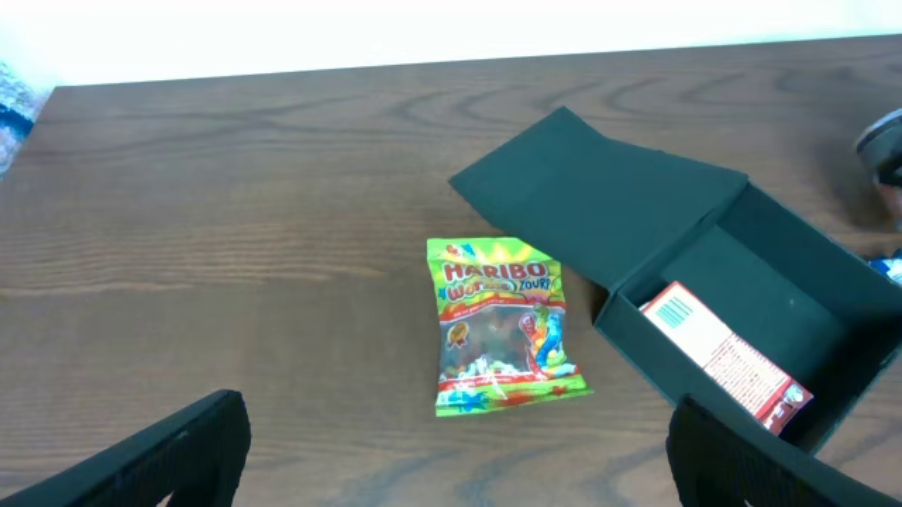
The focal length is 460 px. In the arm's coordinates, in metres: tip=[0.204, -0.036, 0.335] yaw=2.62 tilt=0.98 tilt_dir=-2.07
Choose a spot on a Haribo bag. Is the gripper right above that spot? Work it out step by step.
Haribo bag: at (505, 368)
Spot straight below the gripper: (461, 494)
Offset right in the image ≈ 0.039 m
Offset up in the image ≈ 0.101 m
Image right, in the arm's axes = (cos(yaw), sin(yaw)) = (cos(2.62), sin(2.62)) = (-0.867, 0.498)
Image up, in the arm's axes = (-sin(yaw), cos(yaw)) = (-0.498, -0.867)
Move = offset right * image right + offset up * image up = 0.039 * (-0.867, 0.498) + 0.101 * (-0.498, -0.867) = (-0.084, -0.068) m
New position = tip + move = (0.204, -0.036) + (-0.084, -0.068) = (0.120, -0.104) m
Distance to move = sqrt((-0.084)^2 + (-0.068)^2) = 0.108 m
Lined up (within 0.02 m)? 0.108 >= 0.02, so no
